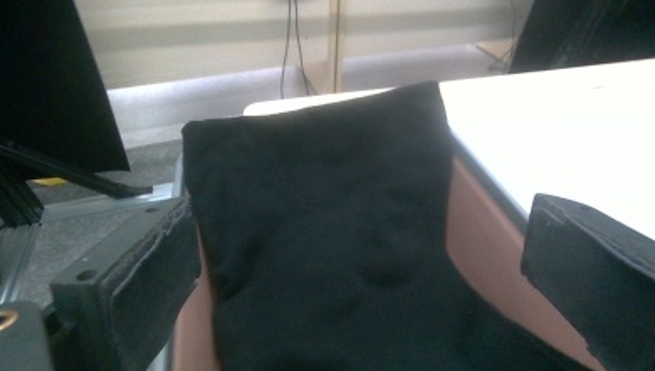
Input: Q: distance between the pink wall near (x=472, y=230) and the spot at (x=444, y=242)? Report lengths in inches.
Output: 1.2 in
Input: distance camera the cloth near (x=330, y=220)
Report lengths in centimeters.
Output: 26.2 cm
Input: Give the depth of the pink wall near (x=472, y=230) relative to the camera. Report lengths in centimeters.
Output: 24.9 cm
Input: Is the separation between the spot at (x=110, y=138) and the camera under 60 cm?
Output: no
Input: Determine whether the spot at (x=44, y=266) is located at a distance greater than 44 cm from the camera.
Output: yes
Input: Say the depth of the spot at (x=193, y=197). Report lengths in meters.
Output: 0.230 m
